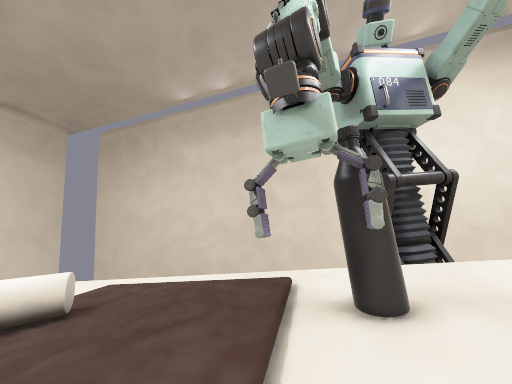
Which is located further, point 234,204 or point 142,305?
point 234,204

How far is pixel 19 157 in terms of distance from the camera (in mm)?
2423

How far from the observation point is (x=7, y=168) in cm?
231.1

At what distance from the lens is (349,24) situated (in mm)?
1797

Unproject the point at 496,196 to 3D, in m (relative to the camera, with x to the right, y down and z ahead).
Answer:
(2.180, 0.041, 1.849)

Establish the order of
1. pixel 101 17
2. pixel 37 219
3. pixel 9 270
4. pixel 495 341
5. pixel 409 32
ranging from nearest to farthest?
pixel 495 341 < pixel 101 17 < pixel 409 32 < pixel 9 270 < pixel 37 219

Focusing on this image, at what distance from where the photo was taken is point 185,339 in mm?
210

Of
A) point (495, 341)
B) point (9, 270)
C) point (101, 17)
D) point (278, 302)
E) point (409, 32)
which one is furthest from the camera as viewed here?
point (9, 270)

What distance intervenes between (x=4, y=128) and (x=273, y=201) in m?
3.193

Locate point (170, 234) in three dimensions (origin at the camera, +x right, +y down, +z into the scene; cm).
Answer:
(-110.7, 55.0, 263.9)

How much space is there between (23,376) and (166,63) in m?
2.415

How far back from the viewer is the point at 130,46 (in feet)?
5.880

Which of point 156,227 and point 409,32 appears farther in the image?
point 156,227

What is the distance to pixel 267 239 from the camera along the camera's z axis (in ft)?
7.593

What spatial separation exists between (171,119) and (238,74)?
123.6 centimetres

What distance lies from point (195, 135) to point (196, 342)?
2824mm

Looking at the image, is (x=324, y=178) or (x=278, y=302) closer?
(x=278, y=302)

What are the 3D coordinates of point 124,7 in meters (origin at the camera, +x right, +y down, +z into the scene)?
(-0.960, -1.348, 1.490)

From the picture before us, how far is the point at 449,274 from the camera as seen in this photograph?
38.8cm

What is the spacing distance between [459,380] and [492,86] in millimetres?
3052

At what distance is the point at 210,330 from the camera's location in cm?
22.4

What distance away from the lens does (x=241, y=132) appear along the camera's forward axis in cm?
259.4

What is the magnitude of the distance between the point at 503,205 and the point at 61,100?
15.264 feet
